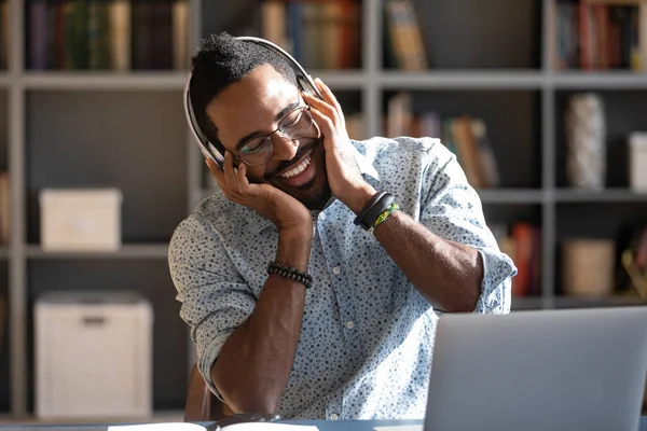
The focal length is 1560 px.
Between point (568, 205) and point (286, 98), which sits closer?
point (286, 98)

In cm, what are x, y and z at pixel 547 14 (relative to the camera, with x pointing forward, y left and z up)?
(575, -82, 74)

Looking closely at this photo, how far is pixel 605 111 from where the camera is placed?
6207mm

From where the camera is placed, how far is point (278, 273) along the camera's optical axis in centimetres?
271

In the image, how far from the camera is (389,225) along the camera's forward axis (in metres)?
2.71

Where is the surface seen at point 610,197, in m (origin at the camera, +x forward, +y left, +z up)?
(5.79, -1.06, 0.07)

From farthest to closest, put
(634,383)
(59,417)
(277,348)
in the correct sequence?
(59,417) > (277,348) > (634,383)

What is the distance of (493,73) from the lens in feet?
18.9

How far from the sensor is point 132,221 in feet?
20.3

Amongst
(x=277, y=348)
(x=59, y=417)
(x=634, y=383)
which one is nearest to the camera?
(x=634, y=383)

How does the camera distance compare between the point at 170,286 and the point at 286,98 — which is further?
the point at 170,286

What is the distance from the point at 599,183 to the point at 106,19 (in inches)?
75.7

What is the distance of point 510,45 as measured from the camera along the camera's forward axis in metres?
6.17

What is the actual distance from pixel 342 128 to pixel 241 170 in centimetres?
21

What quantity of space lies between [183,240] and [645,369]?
3.74 feet

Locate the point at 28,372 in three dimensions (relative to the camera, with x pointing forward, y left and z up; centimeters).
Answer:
(603, 114, -60)

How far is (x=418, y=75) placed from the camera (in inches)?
226

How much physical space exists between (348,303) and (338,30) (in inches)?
122

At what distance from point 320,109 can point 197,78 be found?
0.75 feet

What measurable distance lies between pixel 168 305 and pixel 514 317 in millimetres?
4478

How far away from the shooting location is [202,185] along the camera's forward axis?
593 cm

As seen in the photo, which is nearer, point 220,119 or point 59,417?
point 220,119

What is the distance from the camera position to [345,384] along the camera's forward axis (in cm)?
274
